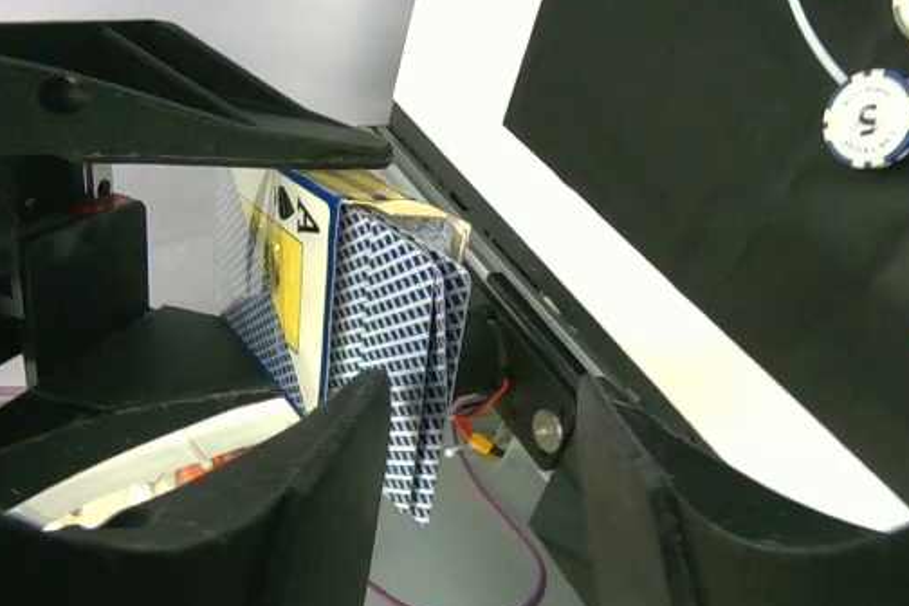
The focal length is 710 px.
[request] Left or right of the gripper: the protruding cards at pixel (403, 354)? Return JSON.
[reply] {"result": "left"}
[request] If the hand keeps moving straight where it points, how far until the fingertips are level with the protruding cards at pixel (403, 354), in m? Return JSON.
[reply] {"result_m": 0.006}
